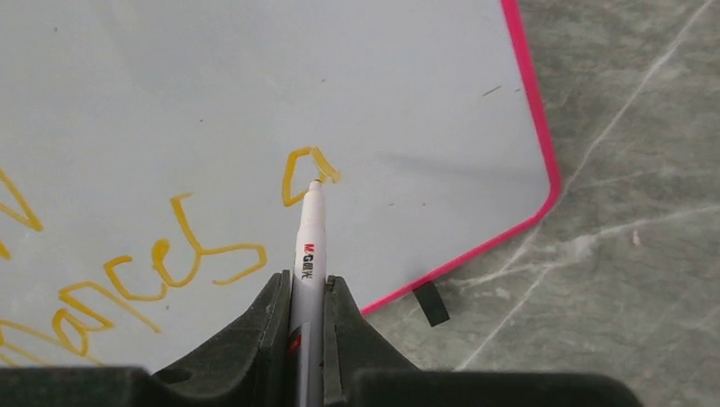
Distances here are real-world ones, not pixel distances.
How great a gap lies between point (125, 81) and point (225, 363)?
150 mm

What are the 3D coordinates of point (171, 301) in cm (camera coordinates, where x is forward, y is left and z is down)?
(26.2, 10.5, 5.5)

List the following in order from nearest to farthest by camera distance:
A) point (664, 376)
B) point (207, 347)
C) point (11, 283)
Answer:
point (207, 347) → point (11, 283) → point (664, 376)

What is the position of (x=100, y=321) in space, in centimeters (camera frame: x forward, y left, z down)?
(25.7, 14.5, 6.5)

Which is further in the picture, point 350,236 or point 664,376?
point 664,376

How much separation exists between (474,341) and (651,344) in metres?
0.101

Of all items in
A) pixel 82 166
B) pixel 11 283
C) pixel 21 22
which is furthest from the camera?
pixel 11 283

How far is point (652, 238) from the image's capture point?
30.1 centimetres

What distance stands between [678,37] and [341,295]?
30.5cm

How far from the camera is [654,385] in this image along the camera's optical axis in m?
0.291

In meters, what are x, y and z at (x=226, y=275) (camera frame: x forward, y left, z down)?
(0.262, 0.074, 0.040)

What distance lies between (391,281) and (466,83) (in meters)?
0.129

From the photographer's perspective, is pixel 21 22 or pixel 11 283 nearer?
pixel 21 22

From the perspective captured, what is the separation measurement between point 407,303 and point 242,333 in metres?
0.241

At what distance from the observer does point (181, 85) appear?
7.60 inches

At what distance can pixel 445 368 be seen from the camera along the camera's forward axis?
325mm

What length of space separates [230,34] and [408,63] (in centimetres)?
7.4

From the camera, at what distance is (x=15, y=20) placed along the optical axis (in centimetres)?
16.2

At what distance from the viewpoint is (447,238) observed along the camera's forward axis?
28.7cm

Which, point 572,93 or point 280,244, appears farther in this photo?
point 572,93

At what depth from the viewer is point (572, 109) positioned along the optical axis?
0.317 metres

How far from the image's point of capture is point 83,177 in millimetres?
205

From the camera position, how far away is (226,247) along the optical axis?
25.1 cm
